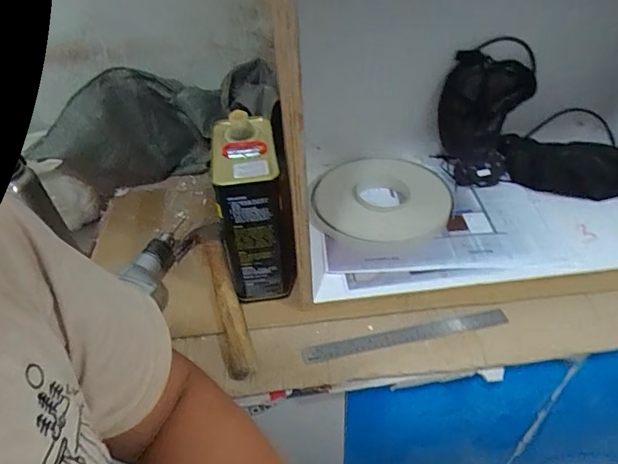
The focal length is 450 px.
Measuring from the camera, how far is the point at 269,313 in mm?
740

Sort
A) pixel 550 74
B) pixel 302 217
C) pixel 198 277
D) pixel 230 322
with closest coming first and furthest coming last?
pixel 302 217, pixel 230 322, pixel 198 277, pixel 550 74

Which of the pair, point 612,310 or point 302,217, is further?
point 612,310

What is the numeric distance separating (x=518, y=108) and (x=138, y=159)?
840mm

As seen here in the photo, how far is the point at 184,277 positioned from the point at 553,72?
0.826 meters

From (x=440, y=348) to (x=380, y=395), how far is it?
133 mm

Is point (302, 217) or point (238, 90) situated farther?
point (238, 90)

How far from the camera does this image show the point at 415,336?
694mm

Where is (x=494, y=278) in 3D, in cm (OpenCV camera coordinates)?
(31.4, 7.9, 74.1)

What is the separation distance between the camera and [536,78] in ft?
2.966

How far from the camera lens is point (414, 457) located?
92.5 cm

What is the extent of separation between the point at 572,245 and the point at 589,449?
0.836 metres

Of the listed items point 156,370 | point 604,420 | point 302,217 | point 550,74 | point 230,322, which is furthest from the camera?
point 604,420

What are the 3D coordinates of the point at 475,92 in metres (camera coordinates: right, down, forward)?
(0.335, -0.281, 0.884)

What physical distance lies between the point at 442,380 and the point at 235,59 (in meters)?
0.732

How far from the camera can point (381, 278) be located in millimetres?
746

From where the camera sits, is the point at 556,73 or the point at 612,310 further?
the point at 556,73

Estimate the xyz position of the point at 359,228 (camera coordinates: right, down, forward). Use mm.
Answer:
(93, -7, 816)

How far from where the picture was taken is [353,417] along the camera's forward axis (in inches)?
30.05

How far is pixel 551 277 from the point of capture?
737 mm

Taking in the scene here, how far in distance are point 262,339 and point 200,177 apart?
0.455m

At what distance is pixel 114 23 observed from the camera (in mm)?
906

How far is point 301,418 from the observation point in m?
0.746
